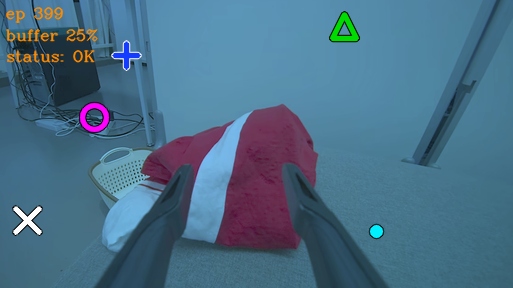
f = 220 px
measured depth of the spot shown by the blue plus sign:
3373 mm.
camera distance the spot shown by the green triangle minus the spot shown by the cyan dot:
390 mm.
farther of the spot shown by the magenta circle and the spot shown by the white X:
The spot shown by the magenta circle.
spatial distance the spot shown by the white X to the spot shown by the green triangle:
1172 mm.
